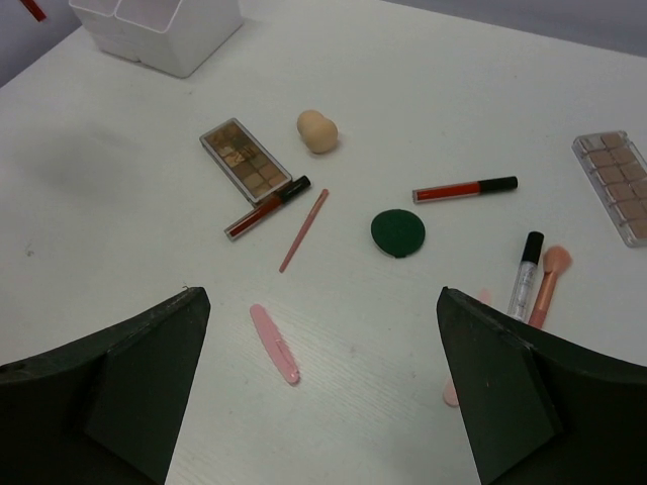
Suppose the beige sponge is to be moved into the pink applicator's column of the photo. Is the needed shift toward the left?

no

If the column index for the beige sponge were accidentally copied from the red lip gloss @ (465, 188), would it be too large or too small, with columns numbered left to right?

too large

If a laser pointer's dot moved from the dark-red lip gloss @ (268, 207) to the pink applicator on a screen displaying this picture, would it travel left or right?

right

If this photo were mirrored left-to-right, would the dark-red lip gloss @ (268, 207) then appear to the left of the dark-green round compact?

no

